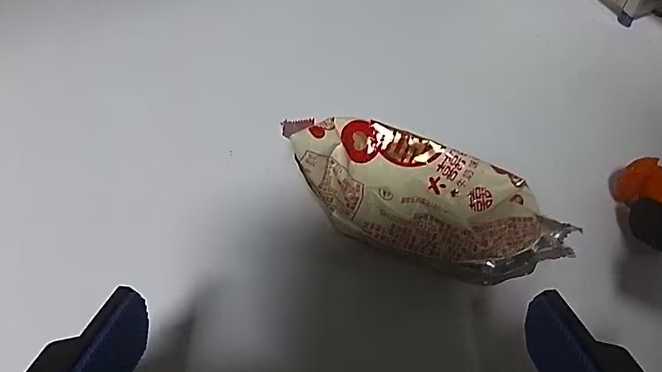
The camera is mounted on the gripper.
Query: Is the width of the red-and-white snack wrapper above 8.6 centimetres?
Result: No
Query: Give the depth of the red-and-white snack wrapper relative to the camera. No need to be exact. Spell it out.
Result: Eighteen centimetres
